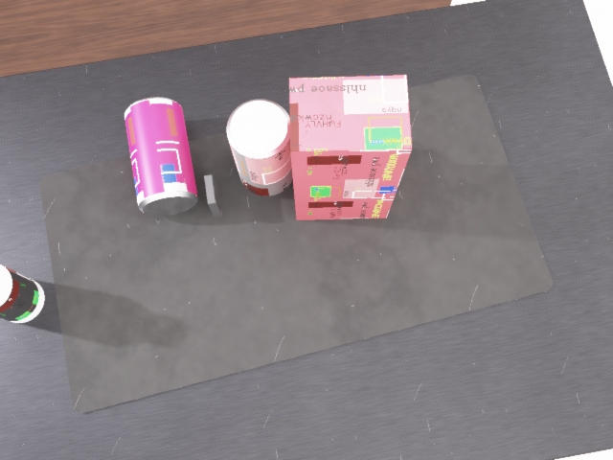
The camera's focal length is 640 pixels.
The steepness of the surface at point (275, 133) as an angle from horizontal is 0 degrees.
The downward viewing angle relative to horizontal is 74 degrees.
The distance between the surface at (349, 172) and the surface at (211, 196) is 17.6 centimeters.
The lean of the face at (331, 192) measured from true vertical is 0 degrees.
